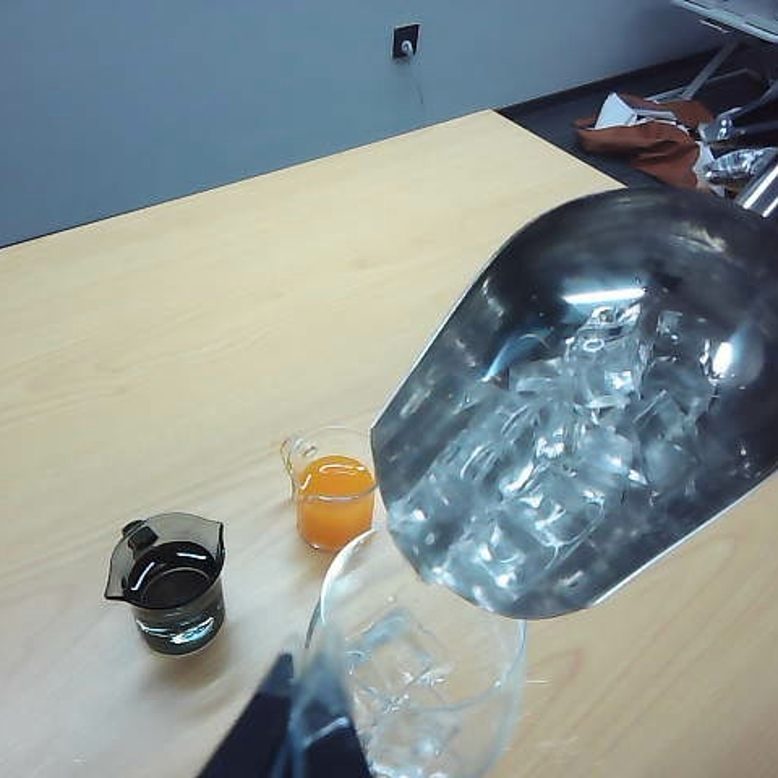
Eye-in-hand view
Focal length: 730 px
1. Fingertips to the scoop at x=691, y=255, what's the distance? Roughly is fine. Spell it out.
twenty-two centimetres
